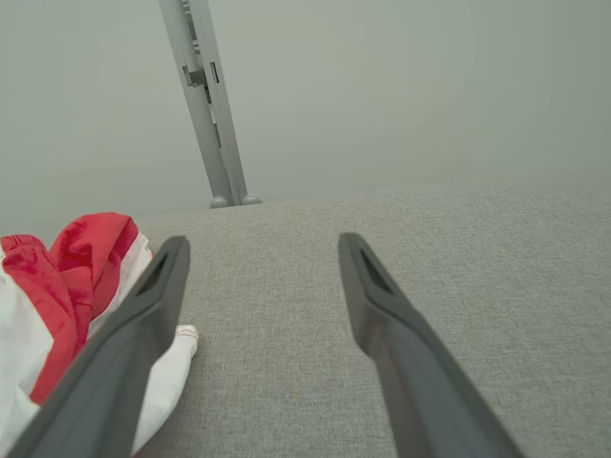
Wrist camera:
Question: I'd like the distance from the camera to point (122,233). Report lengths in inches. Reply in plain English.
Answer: I'd estimate 12in.

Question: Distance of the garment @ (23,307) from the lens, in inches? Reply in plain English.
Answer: I'd estimate 7in.

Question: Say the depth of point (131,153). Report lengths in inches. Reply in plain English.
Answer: Depth: 28in.

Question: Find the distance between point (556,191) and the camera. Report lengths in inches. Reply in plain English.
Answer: 16in.

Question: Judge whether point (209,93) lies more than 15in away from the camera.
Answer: Yes

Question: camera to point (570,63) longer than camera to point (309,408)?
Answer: Yes

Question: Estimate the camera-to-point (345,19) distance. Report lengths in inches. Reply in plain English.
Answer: About 24in from the camera.

